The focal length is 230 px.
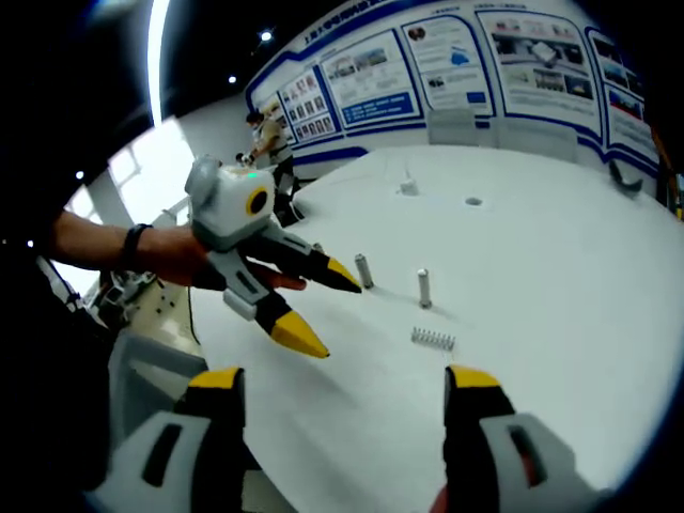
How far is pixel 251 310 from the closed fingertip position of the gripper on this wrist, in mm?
86

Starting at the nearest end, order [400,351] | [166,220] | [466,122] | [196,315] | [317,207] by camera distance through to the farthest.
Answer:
[400,351]
[196,315]
[317,207]
[466,122]
[166,220]

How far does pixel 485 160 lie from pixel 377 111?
1999 mm

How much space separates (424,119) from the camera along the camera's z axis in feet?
5.896

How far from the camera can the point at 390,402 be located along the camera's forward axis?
0.194 metres

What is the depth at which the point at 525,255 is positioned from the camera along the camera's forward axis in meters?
0.273

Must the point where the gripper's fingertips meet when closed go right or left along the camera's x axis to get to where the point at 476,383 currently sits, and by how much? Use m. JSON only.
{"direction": "right", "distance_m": 0.054}

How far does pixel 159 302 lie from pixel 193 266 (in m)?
3.198

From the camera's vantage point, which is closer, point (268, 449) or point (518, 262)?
point (268, 449)

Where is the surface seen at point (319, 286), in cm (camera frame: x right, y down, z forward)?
(-4.4, 3.7, 37.1)

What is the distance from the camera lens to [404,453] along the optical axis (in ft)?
0.480

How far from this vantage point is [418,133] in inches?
77.50

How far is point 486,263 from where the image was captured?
0.292m

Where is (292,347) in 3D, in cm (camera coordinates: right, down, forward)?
(-4.1, 6.5, 16.3)

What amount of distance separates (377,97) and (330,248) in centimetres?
236.2

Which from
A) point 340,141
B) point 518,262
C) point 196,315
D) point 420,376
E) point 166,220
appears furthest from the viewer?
point 166,220

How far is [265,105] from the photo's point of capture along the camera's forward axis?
10.435ft

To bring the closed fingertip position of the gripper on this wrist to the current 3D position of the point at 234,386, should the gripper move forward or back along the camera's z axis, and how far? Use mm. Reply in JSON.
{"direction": "back", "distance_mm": 38}

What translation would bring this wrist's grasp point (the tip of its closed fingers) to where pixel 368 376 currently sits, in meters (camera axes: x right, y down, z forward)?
(0.021, 0.062, 0.100)

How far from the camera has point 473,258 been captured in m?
0.309

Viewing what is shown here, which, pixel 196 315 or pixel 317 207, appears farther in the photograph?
pixel 317 207

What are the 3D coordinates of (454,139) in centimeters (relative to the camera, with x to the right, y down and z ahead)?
(91.3, -105.0, 150.6)

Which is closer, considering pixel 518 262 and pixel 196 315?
pixel 518 262

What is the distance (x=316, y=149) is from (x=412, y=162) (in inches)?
114.31

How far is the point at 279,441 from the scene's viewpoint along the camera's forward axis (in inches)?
7.16

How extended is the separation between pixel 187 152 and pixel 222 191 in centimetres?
462.9

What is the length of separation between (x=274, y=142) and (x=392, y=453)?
8.240 feet
